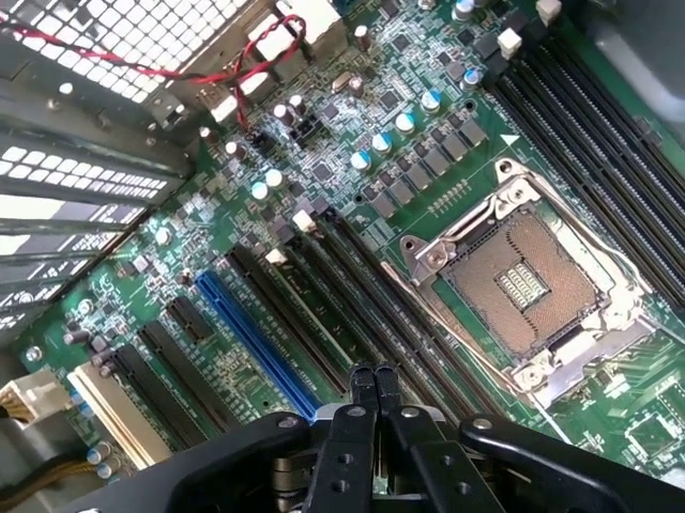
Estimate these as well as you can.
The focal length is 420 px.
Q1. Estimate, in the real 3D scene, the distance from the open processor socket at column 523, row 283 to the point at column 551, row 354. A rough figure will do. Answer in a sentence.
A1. The distance of the open processor socket at column 523, row 283 from the point at column 551, row 354 is about 3 centimeters.

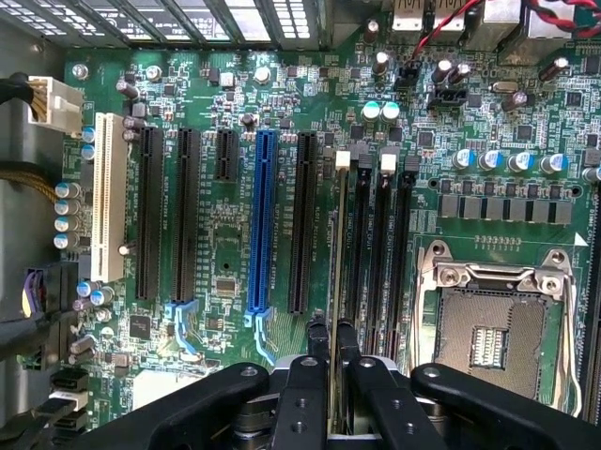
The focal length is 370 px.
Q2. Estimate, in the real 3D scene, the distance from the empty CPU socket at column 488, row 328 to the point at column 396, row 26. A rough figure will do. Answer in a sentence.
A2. The distance of the empty CPU socket at column 488, row 328 from the point at column 396, row 26 is about 15 centimeters.

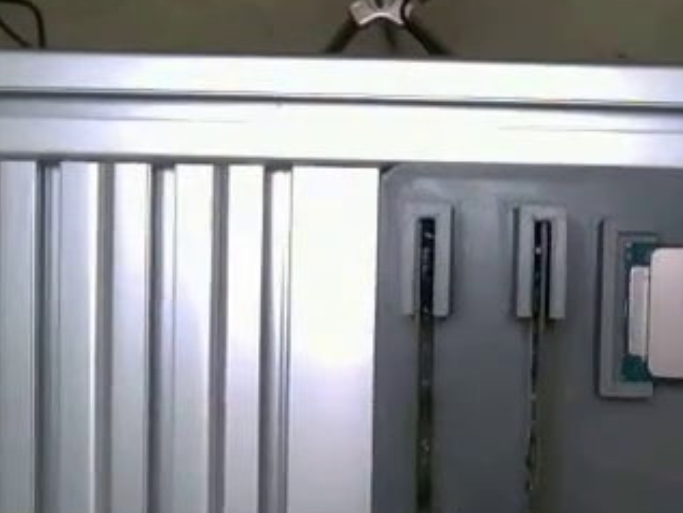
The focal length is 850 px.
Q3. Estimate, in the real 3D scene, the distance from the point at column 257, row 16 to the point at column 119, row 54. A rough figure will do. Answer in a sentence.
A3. The distance of the point at column 257, row 16 from the point at column 119, row 54 is about 90 centimeters.

